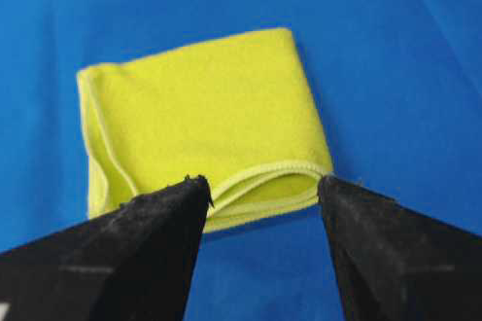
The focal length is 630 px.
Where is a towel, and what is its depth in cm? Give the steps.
Pixel: (221, 109)
Edges: (89, 161), (317, 113)
Span in pixels = sqrt((317 - 89)^2 + (161 - 113)^2) = 233 px
Actual span: about 14.4 cm
Depth = focal length * actual span / span in pixels = 630 * 14.4 / 233 = 38.9 cm
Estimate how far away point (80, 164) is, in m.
0.41
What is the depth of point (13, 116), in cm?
44.4
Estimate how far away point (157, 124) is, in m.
0.41
